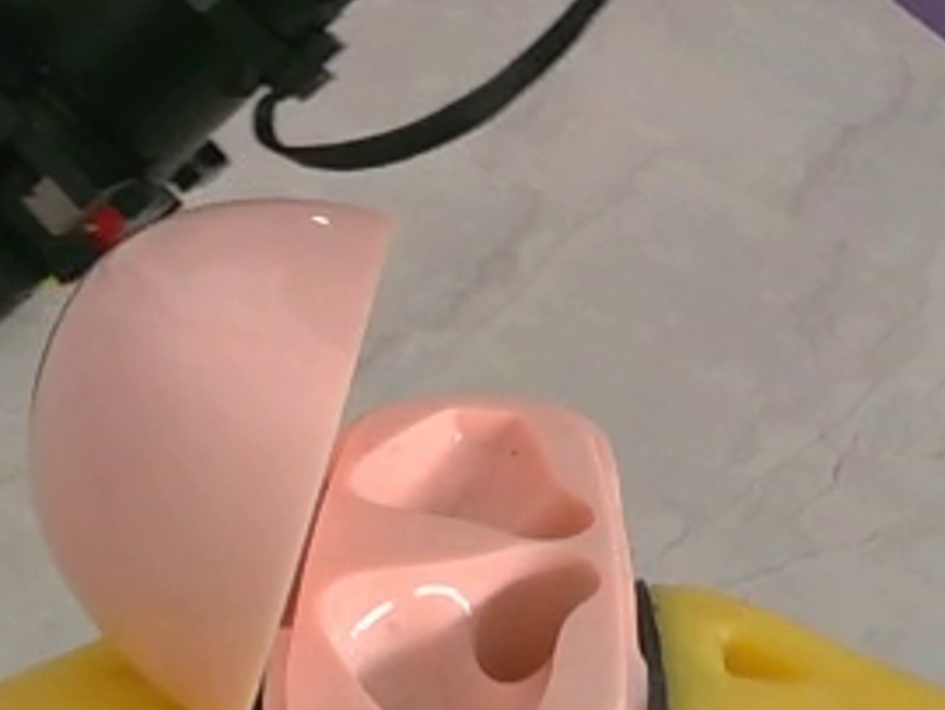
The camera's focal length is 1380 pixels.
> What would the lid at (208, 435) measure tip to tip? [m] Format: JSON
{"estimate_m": 0.026}
